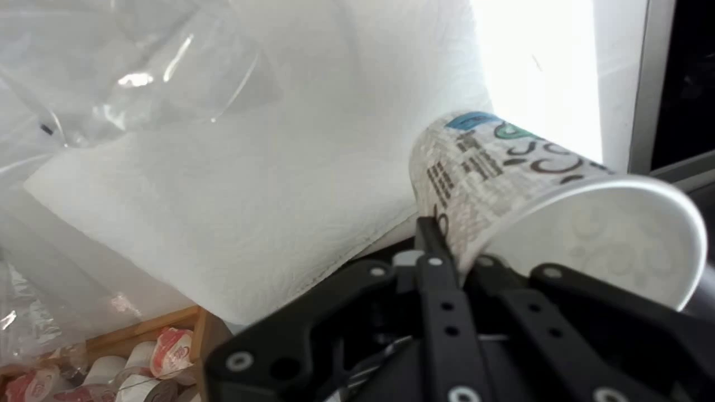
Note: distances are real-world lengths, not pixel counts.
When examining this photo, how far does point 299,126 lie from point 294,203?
0.055 meters

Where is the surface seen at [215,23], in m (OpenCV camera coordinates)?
(-0.074, -0.092, 0.210)

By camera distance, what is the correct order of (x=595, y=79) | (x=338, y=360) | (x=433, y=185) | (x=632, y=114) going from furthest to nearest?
(x=632, y=114) > (x=595, y=79) > (x=433, y=185) > (x=338, y=360)

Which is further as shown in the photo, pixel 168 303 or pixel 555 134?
pixel 168 303

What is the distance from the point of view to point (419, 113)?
10.15 inches

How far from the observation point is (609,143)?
29.7 cm

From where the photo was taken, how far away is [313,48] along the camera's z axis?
8.86 inches

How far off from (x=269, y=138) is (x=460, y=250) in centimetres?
15.3

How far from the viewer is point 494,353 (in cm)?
9.1

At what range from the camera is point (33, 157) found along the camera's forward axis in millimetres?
231

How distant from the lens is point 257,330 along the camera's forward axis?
9.5 cm

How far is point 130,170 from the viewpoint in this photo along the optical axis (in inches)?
9.63

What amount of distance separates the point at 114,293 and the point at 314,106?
20.1 centimetres

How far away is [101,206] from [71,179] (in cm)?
2.3

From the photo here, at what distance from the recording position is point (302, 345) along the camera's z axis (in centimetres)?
9.1

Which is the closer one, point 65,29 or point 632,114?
point 65,29

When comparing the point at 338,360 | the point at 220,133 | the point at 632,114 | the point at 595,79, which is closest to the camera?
the point at 338,360

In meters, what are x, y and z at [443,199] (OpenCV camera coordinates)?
(0.034, -0.001, 0.164)

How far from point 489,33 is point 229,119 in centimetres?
15.9

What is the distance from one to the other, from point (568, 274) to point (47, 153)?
26.6cm

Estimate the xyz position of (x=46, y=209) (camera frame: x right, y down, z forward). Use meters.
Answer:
(-0.192, 0.004, 0.251)

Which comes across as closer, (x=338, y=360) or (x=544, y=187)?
(x=338, y=360)

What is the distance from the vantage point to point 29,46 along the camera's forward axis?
20.1 centimetres
